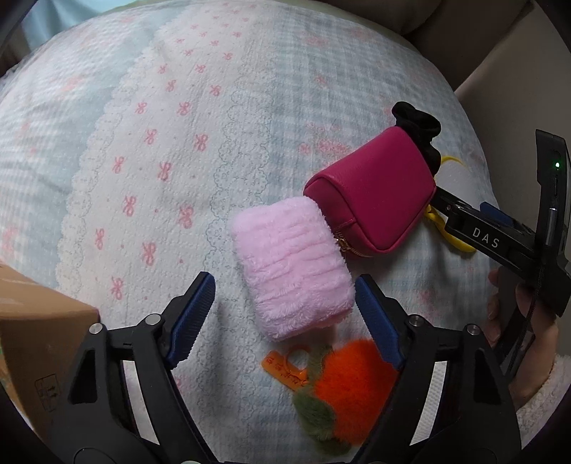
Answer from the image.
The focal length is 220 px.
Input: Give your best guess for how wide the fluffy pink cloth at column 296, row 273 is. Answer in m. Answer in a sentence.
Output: A grasp on the fluffy pink cloth at column 296, row 273 requires a jaw opening of about 0.047m.
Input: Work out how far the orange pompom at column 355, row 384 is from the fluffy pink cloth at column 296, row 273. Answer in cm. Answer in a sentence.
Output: The 3D distance between the orange pompom at column 355, row 384 and the fluffy pink cloth at column 296, row 273 comes to 6.9cm.
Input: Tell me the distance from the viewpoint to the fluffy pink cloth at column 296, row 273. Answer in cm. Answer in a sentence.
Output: The fluffy pink cloth at column 296, row 273 sits 9.7cm from the camera.
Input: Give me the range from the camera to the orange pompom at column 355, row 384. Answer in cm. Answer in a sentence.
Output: The range from the camera to the orange pompom at column 355, row 384 is 8.4cm.
